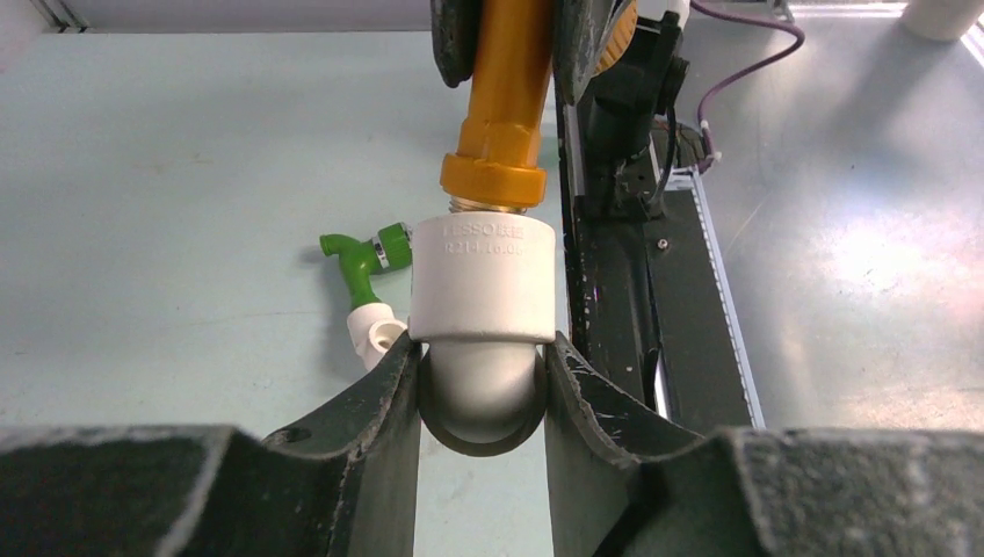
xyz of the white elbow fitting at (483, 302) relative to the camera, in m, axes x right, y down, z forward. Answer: (-0.003, 0.005, 0.113)
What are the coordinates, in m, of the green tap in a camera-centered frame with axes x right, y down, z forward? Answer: (-0.103, -0.021, 0.434)
